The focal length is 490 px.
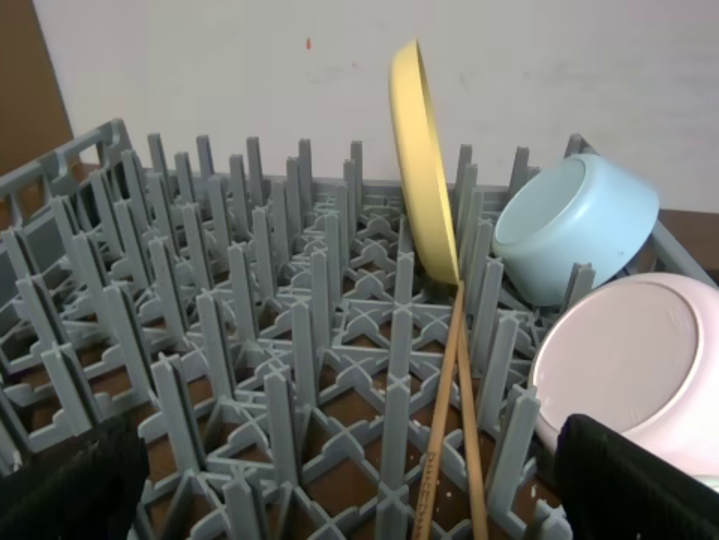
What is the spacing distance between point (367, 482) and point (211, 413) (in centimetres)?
10.4

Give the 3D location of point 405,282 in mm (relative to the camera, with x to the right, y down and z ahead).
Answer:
(35, 10, 378)

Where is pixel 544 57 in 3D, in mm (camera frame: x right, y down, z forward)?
(193, -222, 513)

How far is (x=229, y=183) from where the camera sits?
21.19 inches

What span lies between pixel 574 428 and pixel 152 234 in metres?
0.46

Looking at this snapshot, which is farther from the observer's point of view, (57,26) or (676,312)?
(57,26)

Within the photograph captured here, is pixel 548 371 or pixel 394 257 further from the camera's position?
pixel 394 257

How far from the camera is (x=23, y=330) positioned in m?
0.35

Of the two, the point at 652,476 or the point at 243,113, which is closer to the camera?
the point at 652,476

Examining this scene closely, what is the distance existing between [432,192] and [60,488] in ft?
0.83

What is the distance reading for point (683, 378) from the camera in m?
0.19

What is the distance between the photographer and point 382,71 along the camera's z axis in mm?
548

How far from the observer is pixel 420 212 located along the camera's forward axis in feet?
0.99

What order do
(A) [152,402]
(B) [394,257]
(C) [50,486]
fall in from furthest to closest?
(B) [394,257] → (A) [152,402] → (C) [50,486]

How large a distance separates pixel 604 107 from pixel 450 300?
1.016 ft

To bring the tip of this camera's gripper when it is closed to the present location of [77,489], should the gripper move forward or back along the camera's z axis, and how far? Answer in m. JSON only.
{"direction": "back", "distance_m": 0.024}

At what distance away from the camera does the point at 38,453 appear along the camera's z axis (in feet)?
0.90

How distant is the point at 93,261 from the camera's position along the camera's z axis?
38.2 cm

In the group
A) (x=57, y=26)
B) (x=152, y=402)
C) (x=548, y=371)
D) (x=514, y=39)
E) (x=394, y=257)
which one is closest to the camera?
(x=548, y=371)

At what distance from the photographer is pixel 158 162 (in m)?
0.52

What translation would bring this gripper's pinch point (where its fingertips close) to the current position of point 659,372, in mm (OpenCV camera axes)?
(125, 7, 103)

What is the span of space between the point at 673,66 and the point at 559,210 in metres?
0.30

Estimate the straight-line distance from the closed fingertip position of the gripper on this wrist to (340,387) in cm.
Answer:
22.4

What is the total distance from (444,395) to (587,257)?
12.8cm

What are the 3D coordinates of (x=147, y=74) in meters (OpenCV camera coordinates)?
(-0.265, -0.244, 0.596)

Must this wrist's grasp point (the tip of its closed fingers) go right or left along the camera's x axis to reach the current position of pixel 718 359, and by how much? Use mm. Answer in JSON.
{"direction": "right", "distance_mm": 139}

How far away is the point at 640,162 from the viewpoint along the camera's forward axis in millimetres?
550
